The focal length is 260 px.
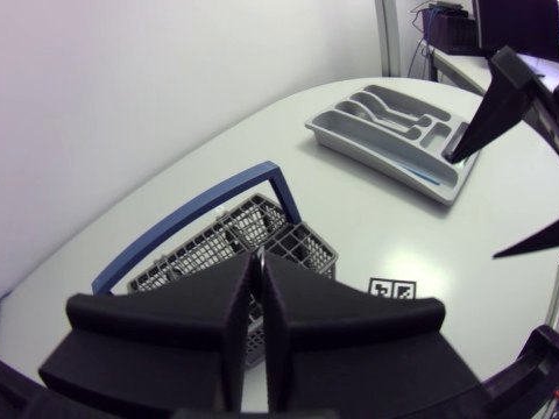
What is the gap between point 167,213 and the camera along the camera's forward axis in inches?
21.45

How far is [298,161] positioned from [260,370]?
1.392 feet

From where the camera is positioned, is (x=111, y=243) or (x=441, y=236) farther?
(x=111, y=243)

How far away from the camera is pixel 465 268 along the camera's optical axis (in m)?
0.33

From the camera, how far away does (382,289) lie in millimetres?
286

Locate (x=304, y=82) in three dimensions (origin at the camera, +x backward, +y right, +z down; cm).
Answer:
(-87.3, 9.8, -45.7)

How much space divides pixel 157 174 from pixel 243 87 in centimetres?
36.2

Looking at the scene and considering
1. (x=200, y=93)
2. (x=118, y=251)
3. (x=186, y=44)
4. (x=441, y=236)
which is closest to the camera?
(x=441, y=236)

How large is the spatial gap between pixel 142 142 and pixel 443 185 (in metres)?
0.70

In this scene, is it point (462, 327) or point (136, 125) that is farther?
point (136, 125)

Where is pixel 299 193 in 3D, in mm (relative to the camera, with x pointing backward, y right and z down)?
(-506, 39, -30)

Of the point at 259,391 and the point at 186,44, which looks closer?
the point at 259,391

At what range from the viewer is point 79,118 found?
18.06 inches

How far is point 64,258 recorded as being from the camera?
1.670 ft

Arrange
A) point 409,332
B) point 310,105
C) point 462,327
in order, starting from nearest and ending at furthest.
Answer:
point 409,332
point 462,327
point 310,105

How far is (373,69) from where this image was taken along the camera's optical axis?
1112mm

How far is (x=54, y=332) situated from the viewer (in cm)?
36.4

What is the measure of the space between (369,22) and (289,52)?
1.777 ft

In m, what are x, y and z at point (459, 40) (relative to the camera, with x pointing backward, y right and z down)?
(-0.830, 0.874, -0.758)

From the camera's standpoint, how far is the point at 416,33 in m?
1.07

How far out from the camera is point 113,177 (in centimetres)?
59.2

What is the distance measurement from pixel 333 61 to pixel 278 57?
29.3cm

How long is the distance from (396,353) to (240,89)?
2.606 feet
